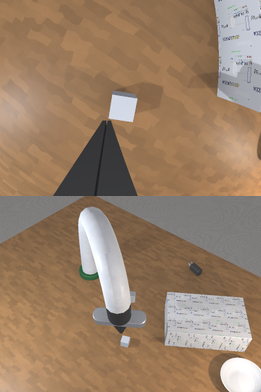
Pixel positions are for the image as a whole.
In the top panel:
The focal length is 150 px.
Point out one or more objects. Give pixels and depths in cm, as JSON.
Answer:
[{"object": "cube", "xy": [123, 106], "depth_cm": 14.7}]

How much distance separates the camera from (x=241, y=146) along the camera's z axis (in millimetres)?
207

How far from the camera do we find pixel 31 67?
0.154 meters

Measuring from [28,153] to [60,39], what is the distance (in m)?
0.170

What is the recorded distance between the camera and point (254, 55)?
0.353ft

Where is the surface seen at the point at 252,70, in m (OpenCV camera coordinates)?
(0.122, -0.027, 0.112)

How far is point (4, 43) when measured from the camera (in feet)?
0.465

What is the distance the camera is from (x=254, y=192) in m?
0.257

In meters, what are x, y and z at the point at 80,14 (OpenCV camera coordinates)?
(-0.056, -0.095, 0.146)

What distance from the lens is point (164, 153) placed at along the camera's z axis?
0.630ft

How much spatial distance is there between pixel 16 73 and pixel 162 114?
0.196 m

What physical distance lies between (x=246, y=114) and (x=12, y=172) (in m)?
0.410

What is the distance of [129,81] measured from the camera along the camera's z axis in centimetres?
16.7

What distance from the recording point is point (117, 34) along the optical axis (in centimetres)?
15.5
